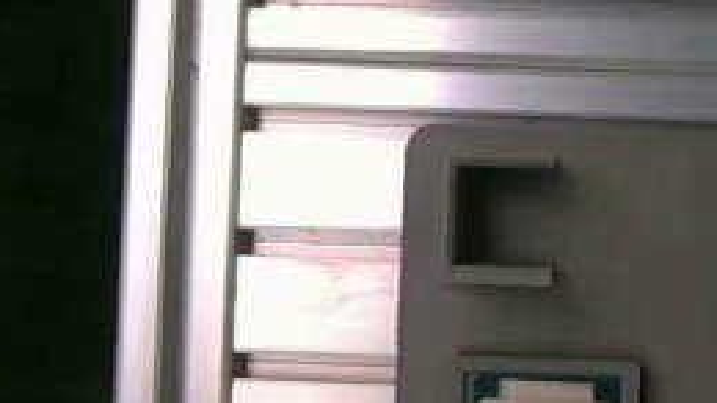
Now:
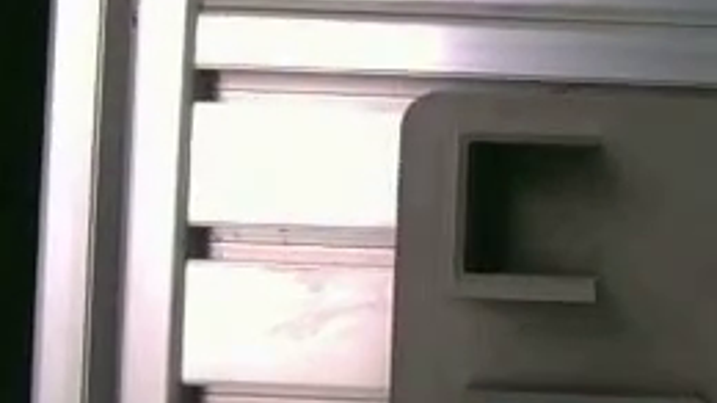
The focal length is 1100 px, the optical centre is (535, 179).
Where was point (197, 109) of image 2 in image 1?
[245, 137]
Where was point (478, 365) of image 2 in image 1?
[465, 336]
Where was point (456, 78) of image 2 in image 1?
[449, 112]
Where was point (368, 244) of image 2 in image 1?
[379, 242]
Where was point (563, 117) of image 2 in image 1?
[532, 143]
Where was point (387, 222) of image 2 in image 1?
[394, 225]
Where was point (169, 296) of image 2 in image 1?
[224, 284]
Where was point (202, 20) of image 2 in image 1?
[249, 67]
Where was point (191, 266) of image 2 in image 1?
[240, 260]
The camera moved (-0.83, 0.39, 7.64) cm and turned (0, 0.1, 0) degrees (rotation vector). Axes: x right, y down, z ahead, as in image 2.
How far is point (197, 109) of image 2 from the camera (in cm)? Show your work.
In image 1: (245, 137)
Lens distortion: small
Without the rotation = (245, 137) rotated by (0, -0.1, 0) degrees = (243, 137)
Shift in x = 243 - 197 = 46 px
Pixels from centre = 243 - 535 = -292 px
Depth = (focal length * move right - pixels from centre * move ahead) / shift = (1100 * (-0.83) - (-292) * 7.64) / 46 = (-913 - (-2230.88)) / 46 = 1317.88 / 46 = 28.6 cm
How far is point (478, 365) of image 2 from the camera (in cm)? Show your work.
In image 1: (465, 336)
Lens distortion: small
Without the rotation = (465, 336) rotated by (0, -0.1, 0) degrees = (463, 336)
Shift in y = 336 - 365 = -29 px
Pixels from centre = 336 - 179 = 157 px
Depth = (focal length * move down - pixels from centre * move ahead) / shift = (1100 * 0.39 - 157 * 7.64) / (-29) = (429 - 1199.48) / (-29) = -770.48 / (-29) = 26.6 cm
